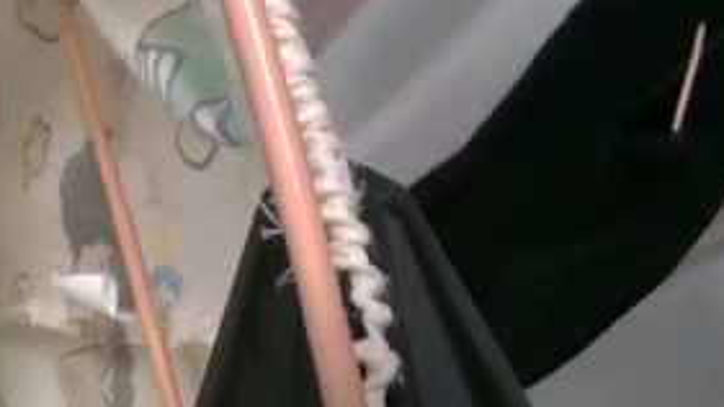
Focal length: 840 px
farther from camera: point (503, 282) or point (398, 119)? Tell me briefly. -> point (398, 119)
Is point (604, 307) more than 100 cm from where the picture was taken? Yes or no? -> No
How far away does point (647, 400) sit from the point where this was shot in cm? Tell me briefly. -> 109.2 cm.
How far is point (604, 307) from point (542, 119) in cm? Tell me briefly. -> Just about 20.9 cm.
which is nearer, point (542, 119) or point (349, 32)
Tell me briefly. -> Point (542, 119), by the look of it.
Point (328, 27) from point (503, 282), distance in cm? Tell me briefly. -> I get 80.6 cm.
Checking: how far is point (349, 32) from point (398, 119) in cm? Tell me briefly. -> ~17.3 cm
